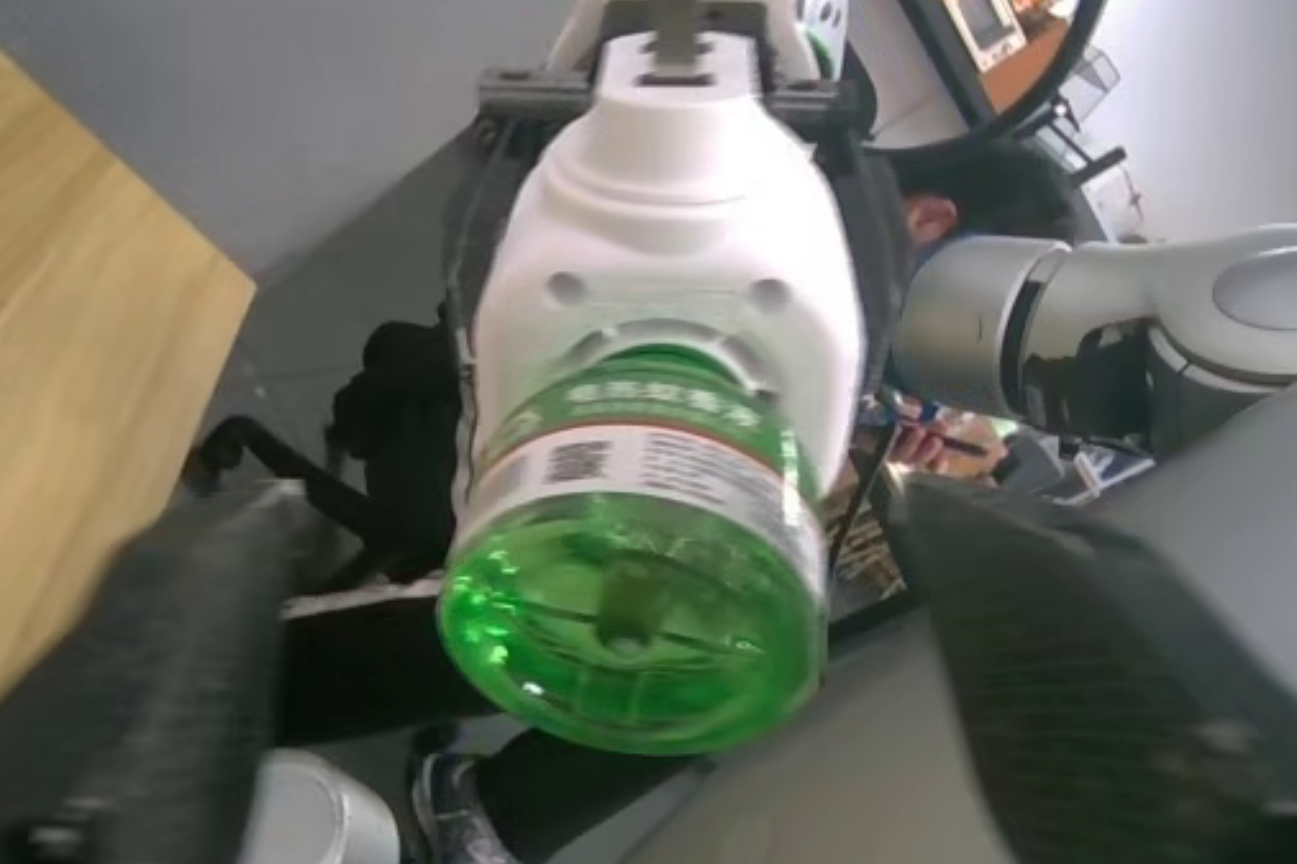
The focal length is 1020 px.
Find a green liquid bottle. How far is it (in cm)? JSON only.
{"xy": [649, 642], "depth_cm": 10.4}
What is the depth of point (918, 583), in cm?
10.3
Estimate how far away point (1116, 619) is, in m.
0.074
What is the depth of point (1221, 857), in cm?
6.1
